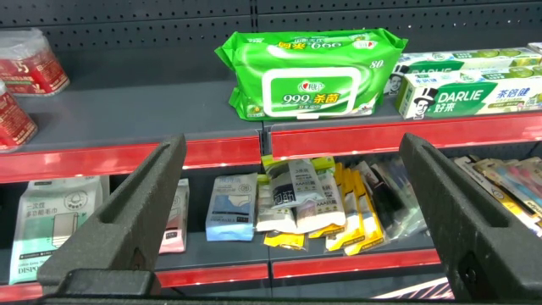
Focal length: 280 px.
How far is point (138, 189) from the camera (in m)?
0.093
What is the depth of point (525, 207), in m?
0.592
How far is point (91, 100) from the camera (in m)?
0.410
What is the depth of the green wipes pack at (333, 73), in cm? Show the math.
Physical size ~ 15.3 cm
Opposite edges: (237, 76), (389, 72)
Apparent size = sqrt((389 - 237)**2 + (76 - 72)**2) = 152 px
Distance = focal length * physical size / apparent size = 280 * 15.3 / 152 = 28.2 cm
